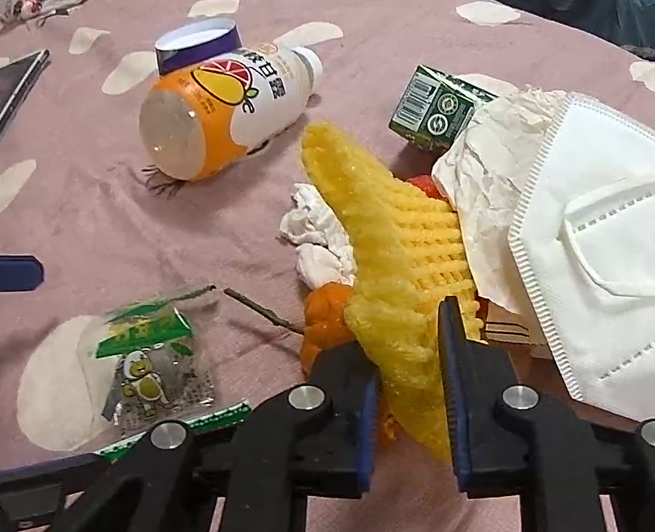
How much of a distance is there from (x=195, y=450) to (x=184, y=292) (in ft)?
0.47

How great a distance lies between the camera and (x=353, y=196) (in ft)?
0.38

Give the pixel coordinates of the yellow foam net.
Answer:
(403, 232)

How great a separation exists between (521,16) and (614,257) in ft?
1.23

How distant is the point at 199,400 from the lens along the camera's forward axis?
0.522 feet

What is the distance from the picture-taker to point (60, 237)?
24.5 centimetres

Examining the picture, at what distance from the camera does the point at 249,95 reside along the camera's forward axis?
0.761 ft

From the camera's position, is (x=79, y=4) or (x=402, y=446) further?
(x=79, y=4)

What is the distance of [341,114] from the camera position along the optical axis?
1.008 ft

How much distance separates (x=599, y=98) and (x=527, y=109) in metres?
0.16

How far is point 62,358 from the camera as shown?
0.620 ft

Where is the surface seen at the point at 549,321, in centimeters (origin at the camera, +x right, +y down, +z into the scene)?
(8.0, 2.2, 15.0)

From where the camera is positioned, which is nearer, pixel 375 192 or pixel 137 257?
pixel 375 192

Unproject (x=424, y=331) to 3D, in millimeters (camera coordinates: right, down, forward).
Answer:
(23, 16, 107)

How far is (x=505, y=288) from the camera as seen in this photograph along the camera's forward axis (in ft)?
0.51

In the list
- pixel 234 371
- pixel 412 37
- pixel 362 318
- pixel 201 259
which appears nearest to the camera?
pixel 362 318

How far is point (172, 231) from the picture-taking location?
0.24m

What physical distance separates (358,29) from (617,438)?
1.415ft
